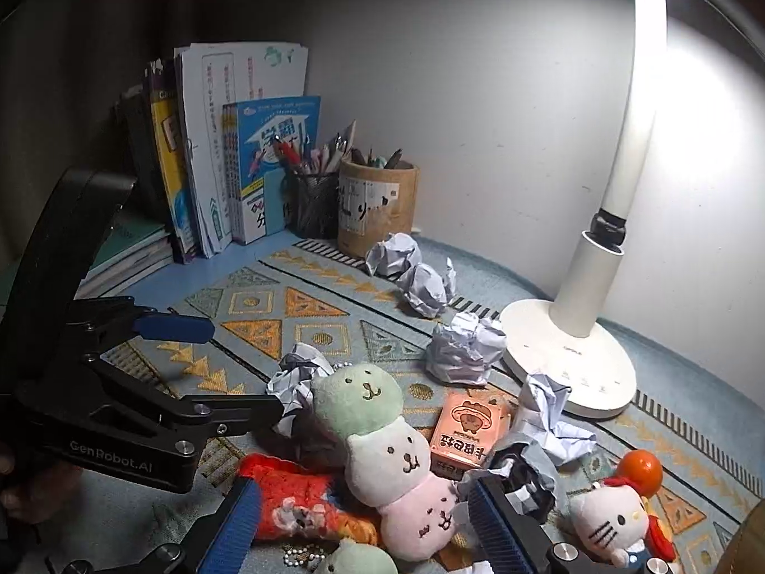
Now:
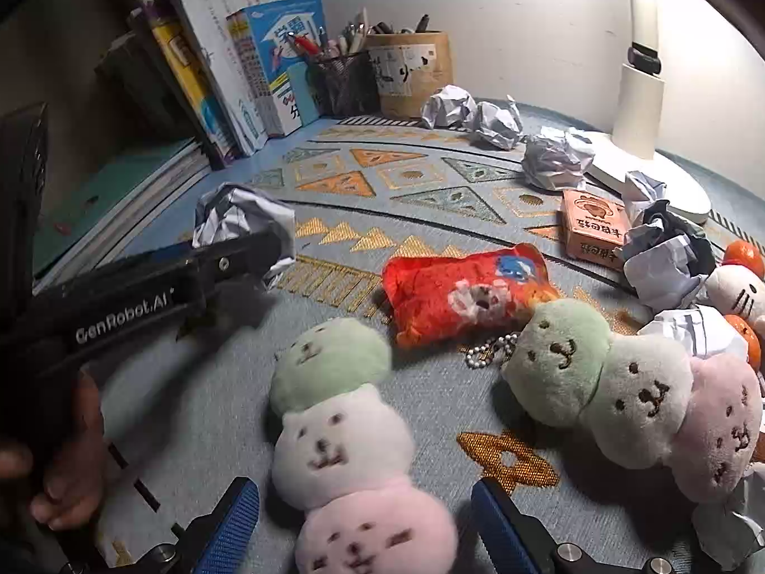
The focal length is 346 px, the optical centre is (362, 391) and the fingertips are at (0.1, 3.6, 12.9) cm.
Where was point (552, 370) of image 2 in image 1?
out of view
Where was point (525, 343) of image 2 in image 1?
[314, 573]
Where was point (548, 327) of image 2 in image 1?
[333, 571]
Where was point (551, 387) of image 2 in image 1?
out of view
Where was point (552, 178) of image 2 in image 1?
[449, 372]
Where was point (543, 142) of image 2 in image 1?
[447, 335]
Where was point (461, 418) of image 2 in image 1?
out of view
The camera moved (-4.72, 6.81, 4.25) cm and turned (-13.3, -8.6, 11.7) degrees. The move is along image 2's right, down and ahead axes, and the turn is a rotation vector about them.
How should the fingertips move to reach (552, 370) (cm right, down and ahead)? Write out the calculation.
In image 1: out of view, so can't triangulate
Estimated depth ≈ 11.0 cm
Right of the camera ≈ 6.8 cm
Down from the camera ≈ -0.7 cm
From the fingertips = (right, down, depth) − fingertips = (6.8, -0.7, 11.0) − (0.1, 3.6, 12.9) = (6.7, -4.3, -1.9) cm
Between the fingers? no
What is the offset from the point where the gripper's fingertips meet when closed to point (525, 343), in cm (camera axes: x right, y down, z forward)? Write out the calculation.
In image 1: (314, 573)
Lens distortion: too large to triangulate
Estimated depth ≈ 12.0 cm
Right of the camera ≈ 6.2 cm
Down from the camera ≈ -1.8 cm
From the fingertips = (right, down, depth) − fingertips = (6.2, -1.8, 12.0) − (0.1, 3.6, 12.9) = (6.1, -5.4, -0.9) cm
Between the fingers? no
